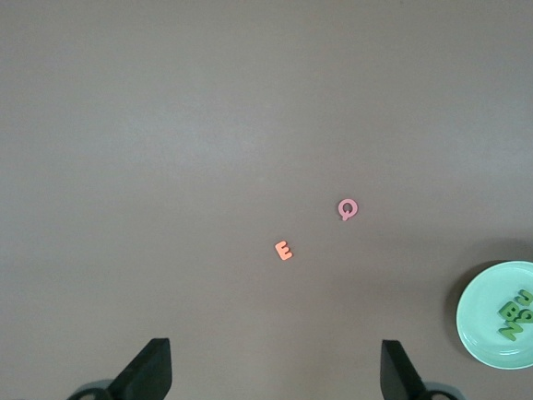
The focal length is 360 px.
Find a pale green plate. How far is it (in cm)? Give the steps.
Location: (496, 286)
Edges: (514, 261), (514, 369)
Size in the image = 369 - 261 = 108 px
True size: about 19.7 cm
Distance = focal length * true size / size in the image = 360 * 19.7 / 108 = 65.7 cm
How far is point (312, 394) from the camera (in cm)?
68.2
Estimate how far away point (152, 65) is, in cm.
61.7
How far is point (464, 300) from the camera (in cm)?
63.1
